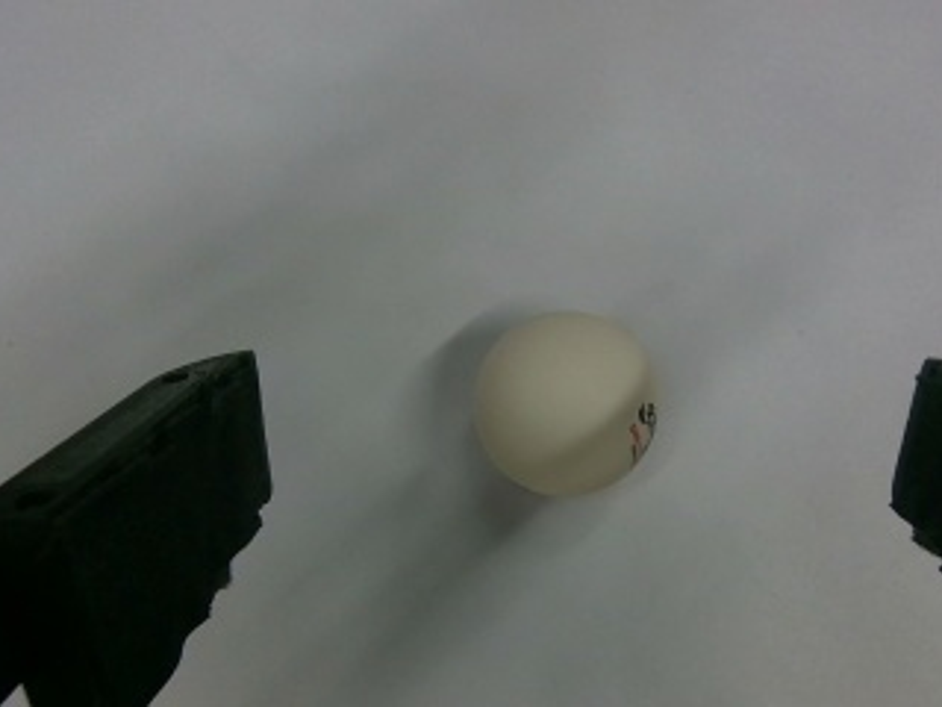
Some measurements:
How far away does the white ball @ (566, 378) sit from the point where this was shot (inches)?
~4.8 inches.
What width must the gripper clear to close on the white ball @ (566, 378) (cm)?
~3.6 centimetres.
